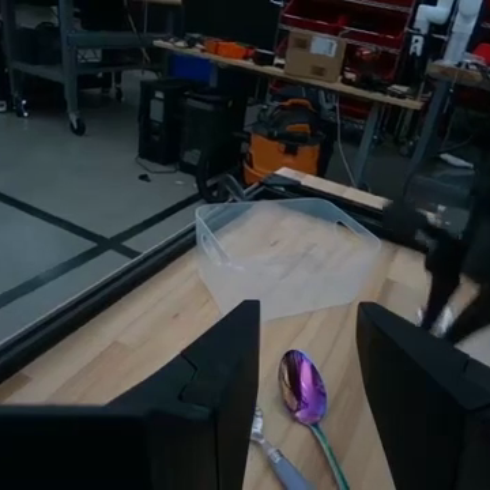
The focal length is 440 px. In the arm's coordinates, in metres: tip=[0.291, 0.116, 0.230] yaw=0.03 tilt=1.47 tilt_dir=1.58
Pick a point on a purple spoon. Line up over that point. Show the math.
Purple spoon: at (305, 388)
Where the gripper would land: below the picture
Offset right in the picture ~ 0.048 m
Offset up in the picture ~ 0.195 m
Picture right, in the arm's axes = (cos(yaw), sin(yaw)) = (cos(0.03), sin(0.03)) = (1.000, 0.030)
Picture up, in the arm's axes = (-sin(yaw), cos(yaw)) = (-0.030, 1.000)
Move = offset right * picture right + offset up * picture up = 0.048 * (1.000, 0.030) + 0.195 * (-0.030, 1.000) = (0.042, 0.196) m
New position = tip + move = (0.291, 0.116) + (0.042, 0.196) = (0.333, 0.312) m
Length of the move = sqrt(0.042**2 + 0.196**2) = 0.200 m
Lined up before moving (within 0.02 m)? 0.200 >= 0.02, so no
